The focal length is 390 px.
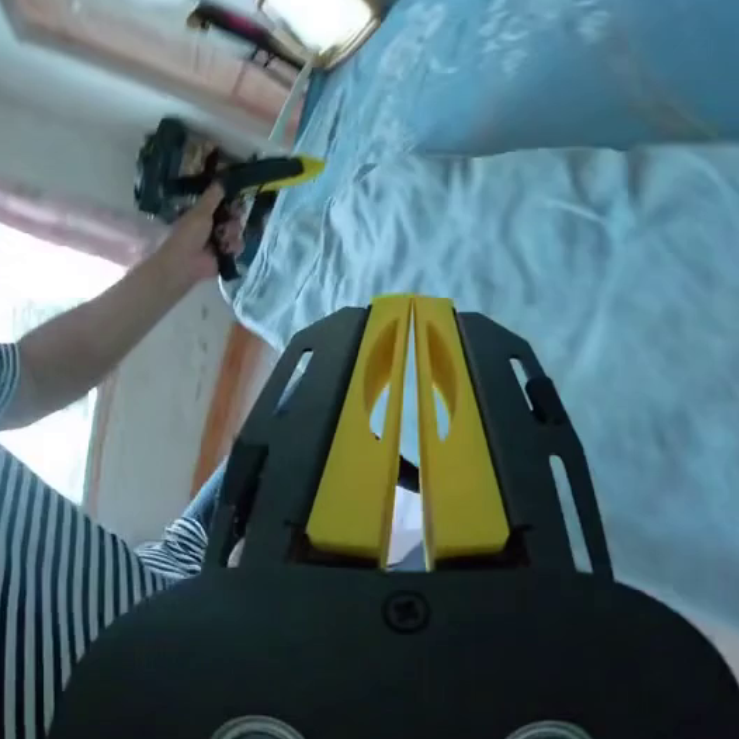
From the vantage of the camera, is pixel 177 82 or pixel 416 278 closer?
pixel 416 278

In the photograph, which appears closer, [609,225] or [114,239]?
[609,225]

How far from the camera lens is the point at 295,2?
0.965 m

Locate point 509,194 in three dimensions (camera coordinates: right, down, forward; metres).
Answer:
(0.124, -0.155, 0.314)

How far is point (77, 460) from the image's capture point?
11.469ft

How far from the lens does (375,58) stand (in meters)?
0.884

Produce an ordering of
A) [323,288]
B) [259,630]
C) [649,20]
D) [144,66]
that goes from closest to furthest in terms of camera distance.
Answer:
[259,630] < [649,20] < [323,288] < [144,66]

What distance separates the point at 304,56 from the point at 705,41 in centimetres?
154.4

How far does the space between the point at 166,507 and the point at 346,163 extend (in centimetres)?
415.9

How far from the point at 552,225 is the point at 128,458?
4.321 m

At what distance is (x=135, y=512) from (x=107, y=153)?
350.3cm

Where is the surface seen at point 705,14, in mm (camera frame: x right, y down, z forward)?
(303, -311, 170)

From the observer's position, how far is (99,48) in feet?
5.493

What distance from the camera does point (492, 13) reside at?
1.493 feet

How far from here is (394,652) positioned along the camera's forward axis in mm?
46

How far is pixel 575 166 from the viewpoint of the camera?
0.251 metres

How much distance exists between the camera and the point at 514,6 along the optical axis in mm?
408

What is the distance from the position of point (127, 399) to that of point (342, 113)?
354.2 cm

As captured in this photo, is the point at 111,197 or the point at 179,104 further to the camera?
the point at 111,197

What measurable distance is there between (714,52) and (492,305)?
1.028 ft

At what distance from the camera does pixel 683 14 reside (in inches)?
7.49

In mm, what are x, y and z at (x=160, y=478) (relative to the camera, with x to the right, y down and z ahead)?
(-2155, 1167, 3763)

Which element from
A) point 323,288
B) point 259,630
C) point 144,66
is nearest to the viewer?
point 259,630
